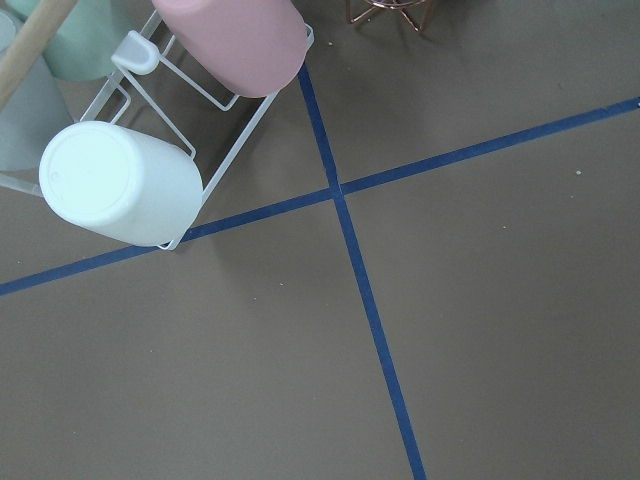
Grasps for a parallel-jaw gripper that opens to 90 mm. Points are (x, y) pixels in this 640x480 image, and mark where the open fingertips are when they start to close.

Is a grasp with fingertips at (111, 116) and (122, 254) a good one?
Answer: Yes

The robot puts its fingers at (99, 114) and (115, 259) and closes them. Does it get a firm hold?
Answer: Yes

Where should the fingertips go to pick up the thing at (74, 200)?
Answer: [[98, 250], [145, 117]]

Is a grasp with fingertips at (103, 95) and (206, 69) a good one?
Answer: Yes

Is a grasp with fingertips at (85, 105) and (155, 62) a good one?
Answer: No

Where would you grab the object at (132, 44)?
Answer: [[127, 99], [180, 52]]

